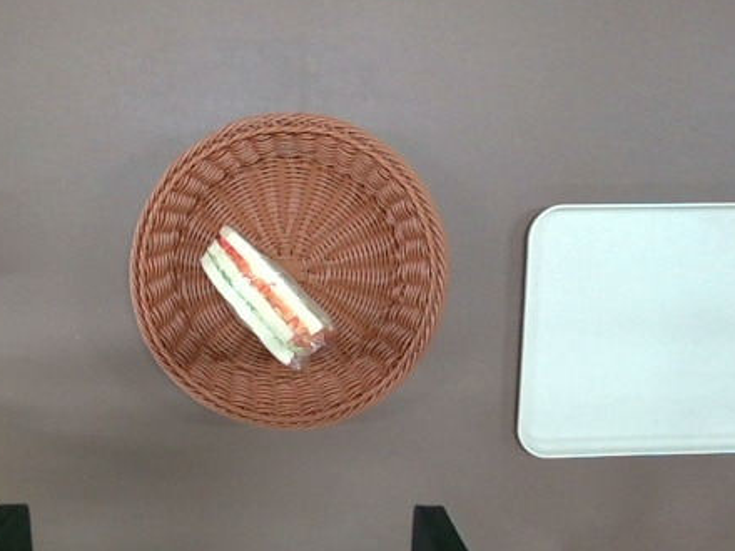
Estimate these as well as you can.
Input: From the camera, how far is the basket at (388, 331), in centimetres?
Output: 63.9 centimetres, roughly.
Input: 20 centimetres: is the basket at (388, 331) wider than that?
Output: Yes
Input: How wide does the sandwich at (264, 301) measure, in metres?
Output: roughly 0.054 metres
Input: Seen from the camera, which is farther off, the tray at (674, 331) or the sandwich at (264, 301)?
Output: Probably the tray.
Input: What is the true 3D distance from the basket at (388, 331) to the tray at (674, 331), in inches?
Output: 12.0 inches
